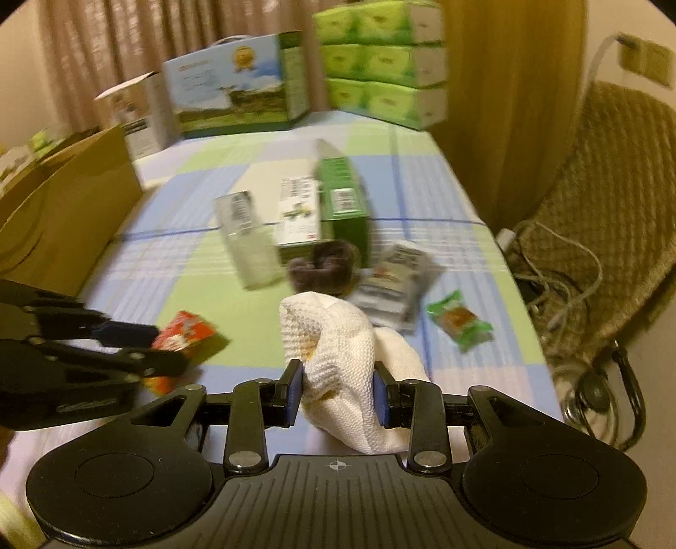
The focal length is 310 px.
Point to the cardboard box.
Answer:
(63, 211)

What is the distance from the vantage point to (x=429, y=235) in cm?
30.4

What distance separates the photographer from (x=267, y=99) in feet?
1.693

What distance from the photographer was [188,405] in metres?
0.076

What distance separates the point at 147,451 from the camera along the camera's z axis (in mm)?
52

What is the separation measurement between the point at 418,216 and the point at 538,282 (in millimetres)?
522

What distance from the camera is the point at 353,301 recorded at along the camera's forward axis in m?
0.228

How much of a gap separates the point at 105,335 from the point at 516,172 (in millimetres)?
932

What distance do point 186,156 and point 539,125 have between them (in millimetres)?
855

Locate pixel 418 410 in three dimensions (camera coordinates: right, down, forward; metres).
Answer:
(0.022, 0.031, 0.078)

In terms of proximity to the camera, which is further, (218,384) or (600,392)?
(600,392)

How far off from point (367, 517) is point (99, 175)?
0.470 metres

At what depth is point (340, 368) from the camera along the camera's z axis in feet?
0.419

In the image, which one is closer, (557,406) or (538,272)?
(557,406)

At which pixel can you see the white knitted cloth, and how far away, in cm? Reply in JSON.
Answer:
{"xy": [338, 338], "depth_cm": 13.4}

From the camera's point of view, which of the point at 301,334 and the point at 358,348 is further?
the point at 301,334

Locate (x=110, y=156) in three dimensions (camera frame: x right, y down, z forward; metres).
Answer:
(-0.325, -0.195, 0.337)

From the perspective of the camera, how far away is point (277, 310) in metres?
0.252

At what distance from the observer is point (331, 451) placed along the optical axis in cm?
16.9
